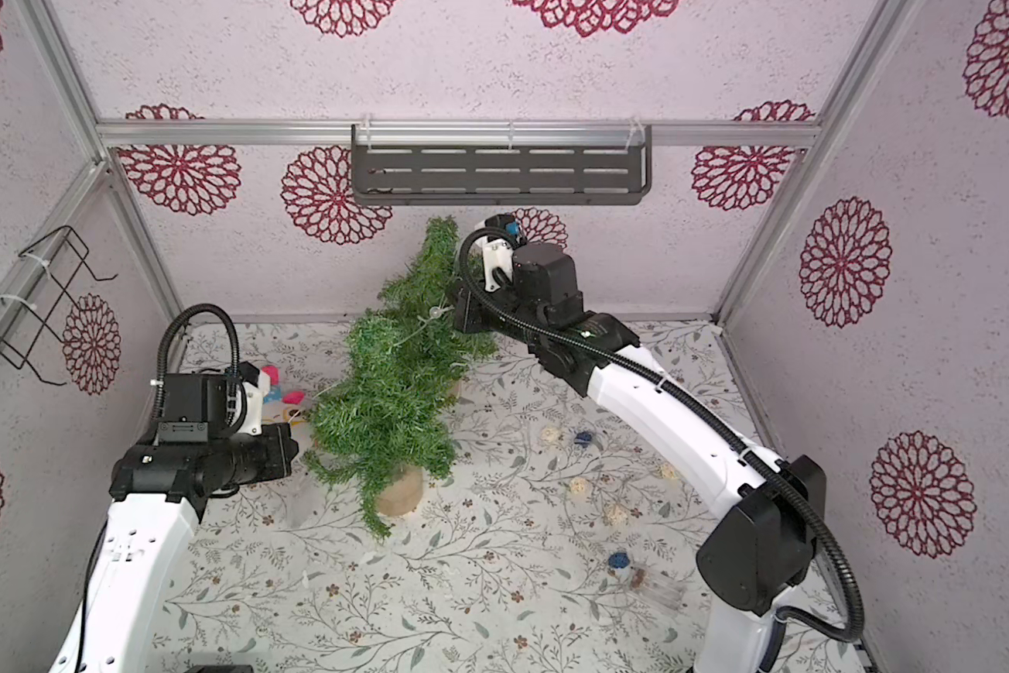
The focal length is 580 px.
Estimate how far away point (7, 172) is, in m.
0.775
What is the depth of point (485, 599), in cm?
86.2
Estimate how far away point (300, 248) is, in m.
1.149
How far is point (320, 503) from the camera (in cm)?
96.6
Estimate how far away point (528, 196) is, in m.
0.951
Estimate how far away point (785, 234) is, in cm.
108.0
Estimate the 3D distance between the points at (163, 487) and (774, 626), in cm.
59.5
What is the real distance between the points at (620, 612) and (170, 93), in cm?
105.8
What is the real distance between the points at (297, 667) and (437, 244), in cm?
63.0
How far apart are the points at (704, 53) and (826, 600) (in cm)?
84.4
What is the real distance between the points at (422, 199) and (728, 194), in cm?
57.8
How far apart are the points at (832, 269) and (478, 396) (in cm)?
63.6
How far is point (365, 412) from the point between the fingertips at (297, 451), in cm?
11.8
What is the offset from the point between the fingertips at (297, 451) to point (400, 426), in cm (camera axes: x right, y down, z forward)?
14.3, -4.0, -5.6
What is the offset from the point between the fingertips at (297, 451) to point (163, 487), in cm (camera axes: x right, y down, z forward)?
-6.1, -0.4, -26.6
